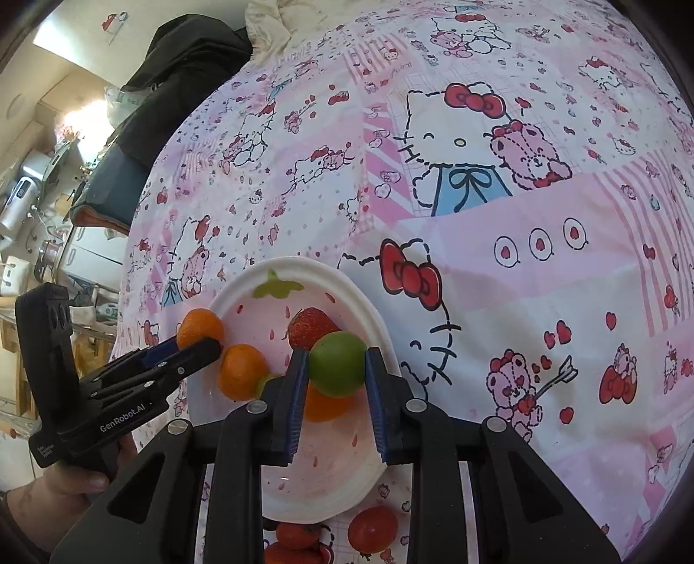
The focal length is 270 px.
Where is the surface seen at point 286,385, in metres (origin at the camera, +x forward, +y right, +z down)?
(0.090, -0.018, 0.035)

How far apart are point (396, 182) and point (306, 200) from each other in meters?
0.082

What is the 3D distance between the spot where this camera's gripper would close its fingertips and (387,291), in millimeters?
54

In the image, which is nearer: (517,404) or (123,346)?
(517,404)

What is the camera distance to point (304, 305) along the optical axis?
200 mm

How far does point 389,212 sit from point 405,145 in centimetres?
6.6

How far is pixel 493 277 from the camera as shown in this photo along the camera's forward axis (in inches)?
4.80

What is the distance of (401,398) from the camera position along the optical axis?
0.082 metres

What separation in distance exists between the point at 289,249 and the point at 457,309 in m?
0.135

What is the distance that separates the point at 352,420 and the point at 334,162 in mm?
205

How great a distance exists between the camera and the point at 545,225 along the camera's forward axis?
0.109 meters

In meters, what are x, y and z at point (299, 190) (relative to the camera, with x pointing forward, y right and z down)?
(0.231, -0.034, -0.089)

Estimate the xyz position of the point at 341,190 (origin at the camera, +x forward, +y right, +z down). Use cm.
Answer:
(20.0, 0.4, -7.7)

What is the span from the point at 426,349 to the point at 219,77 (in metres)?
1.070

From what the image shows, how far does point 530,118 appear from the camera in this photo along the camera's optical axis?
12.1cm

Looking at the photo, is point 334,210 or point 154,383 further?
point 334,210

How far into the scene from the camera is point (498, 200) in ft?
0.419

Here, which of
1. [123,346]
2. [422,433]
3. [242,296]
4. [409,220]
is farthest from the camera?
[123,346]

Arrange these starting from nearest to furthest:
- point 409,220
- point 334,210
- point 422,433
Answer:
point 422,433 → point 409,220 → point 334,210

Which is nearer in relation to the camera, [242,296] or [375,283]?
[375,283]

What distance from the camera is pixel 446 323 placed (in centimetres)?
13.5

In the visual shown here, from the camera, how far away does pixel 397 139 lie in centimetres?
18.3

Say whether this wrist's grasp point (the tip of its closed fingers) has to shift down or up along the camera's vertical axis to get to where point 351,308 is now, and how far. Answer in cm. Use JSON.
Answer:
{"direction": "up", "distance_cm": 2.4}

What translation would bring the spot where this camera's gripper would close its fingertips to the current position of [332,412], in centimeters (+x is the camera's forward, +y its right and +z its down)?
(1.5, -0.3, 3.6)

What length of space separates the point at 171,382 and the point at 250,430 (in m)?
0.114

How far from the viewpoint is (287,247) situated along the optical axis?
0.211 m

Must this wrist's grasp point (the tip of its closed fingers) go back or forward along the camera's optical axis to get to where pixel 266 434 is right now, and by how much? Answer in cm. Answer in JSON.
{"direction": "back", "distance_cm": 6.1}
